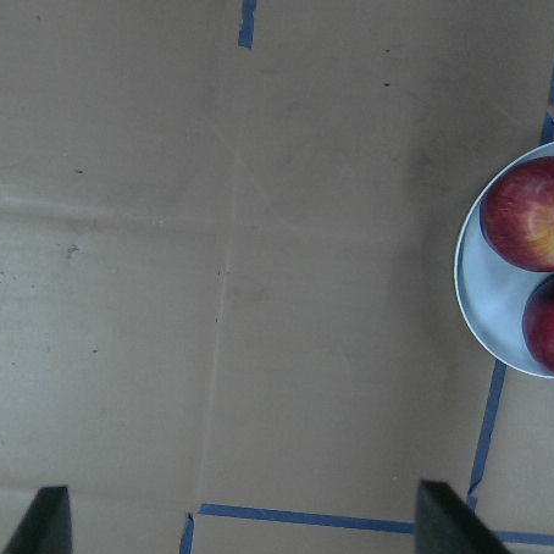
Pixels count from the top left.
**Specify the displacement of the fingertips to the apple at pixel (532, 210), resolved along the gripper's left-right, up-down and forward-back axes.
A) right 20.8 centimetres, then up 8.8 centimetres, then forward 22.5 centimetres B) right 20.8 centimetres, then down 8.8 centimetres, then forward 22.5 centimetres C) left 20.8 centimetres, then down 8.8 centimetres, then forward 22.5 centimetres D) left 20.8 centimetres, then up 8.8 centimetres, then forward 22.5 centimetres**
A) right 20.8 centimetres, then up 8.8 centimetres, then forward 22.5 centimetres

